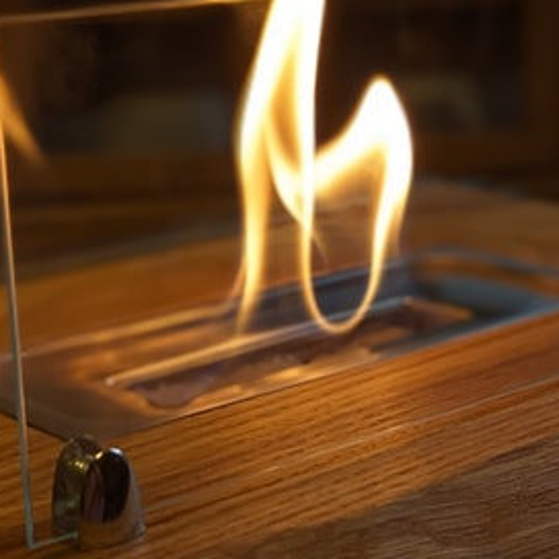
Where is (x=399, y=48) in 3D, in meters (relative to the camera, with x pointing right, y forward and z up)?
(0.08, 1.14, 0.15)

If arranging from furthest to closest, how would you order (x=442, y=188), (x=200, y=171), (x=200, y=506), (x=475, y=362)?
(x=200, y=171) > (x=442, y=188) > (x=475, y=362) > (x=200, y=506)

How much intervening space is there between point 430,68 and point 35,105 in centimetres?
29

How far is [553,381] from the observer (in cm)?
86

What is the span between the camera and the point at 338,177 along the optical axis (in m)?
0.86

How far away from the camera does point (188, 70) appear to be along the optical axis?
4.61ft

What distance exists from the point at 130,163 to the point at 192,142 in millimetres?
73

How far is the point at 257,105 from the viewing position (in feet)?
2.84

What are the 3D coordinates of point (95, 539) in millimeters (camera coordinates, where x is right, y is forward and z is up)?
(-73, 689, -103)

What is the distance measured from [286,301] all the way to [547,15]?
48cm

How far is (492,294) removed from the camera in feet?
3.32

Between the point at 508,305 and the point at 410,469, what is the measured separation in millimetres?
263

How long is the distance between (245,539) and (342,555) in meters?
0.04

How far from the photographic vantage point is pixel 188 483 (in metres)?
0.74

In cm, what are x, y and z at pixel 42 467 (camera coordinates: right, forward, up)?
(-10, 75, -8)

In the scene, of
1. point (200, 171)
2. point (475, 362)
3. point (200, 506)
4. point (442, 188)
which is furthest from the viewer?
point (200, 171)

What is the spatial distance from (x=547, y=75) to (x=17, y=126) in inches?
18.1

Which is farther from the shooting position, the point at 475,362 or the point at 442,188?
the point at 442,188

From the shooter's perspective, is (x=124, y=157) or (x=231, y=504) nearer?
(x=231, y=504)

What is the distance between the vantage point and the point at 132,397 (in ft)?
2.75

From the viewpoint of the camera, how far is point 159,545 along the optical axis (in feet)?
2.26

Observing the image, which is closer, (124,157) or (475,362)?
(475,362)

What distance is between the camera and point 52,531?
0.70 meters
